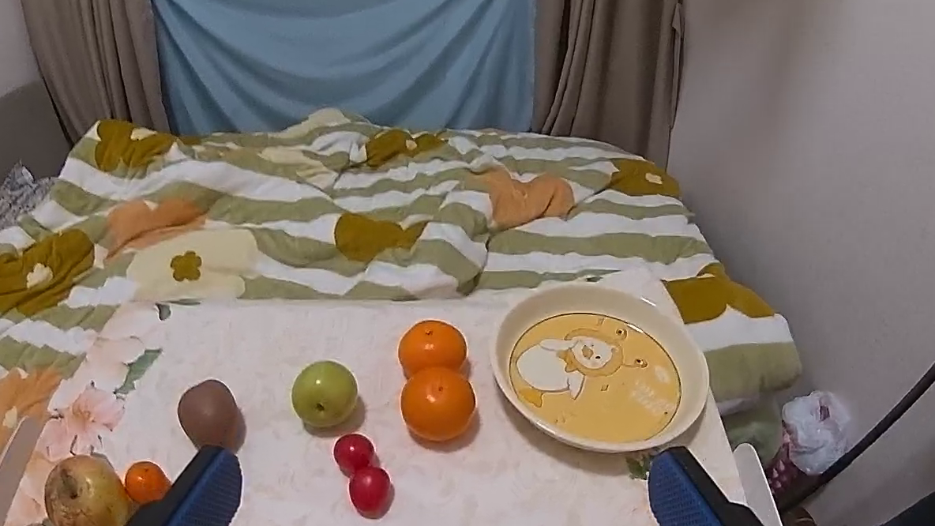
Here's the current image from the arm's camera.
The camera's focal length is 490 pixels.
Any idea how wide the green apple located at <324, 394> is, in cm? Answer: Approximately 5.4 cm
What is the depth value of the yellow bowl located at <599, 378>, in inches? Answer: Approximately 16.7 in
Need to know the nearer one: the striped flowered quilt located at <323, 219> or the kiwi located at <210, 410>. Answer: The kiwi
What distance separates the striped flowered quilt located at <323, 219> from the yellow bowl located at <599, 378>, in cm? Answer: Approximately 66.9 cm
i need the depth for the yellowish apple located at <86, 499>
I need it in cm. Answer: Approximately 26.6 cm
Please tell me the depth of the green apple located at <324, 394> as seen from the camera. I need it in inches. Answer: Approximately 14.5 in
